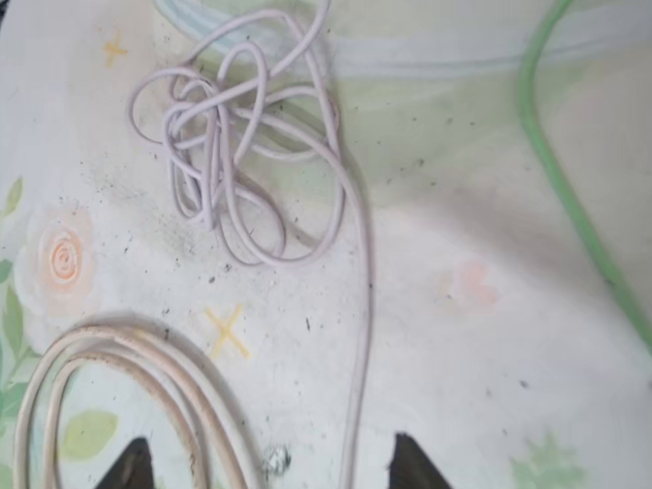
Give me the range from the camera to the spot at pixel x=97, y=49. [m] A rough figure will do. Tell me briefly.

About 0.28 m.

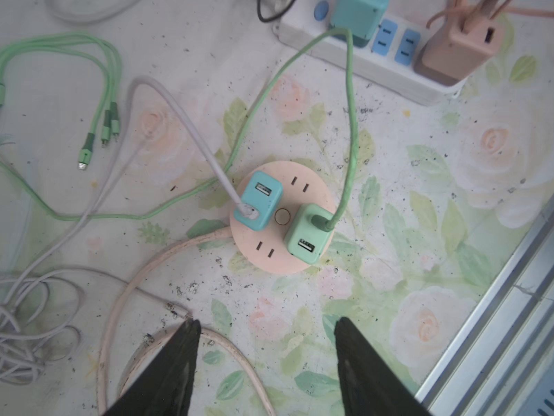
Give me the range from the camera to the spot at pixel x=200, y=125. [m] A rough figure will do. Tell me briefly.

About 0.25 m.

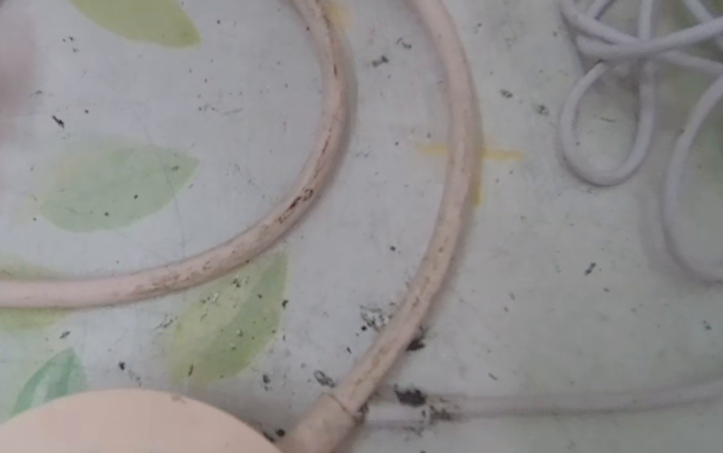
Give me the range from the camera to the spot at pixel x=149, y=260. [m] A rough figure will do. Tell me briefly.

About 0.16 m.

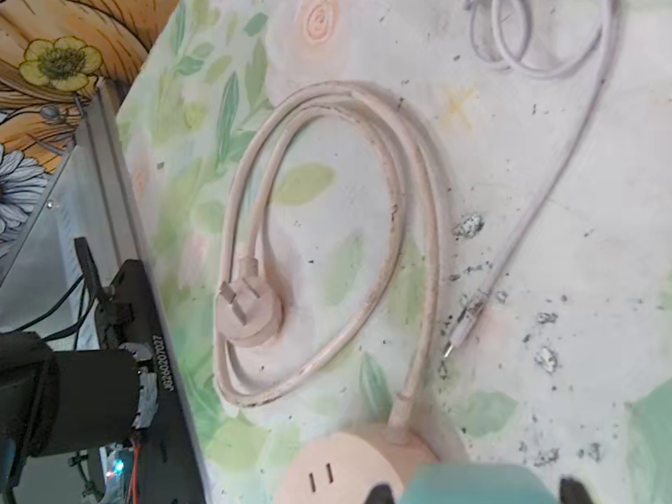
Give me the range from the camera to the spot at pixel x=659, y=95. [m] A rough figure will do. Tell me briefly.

About 0.19 m.

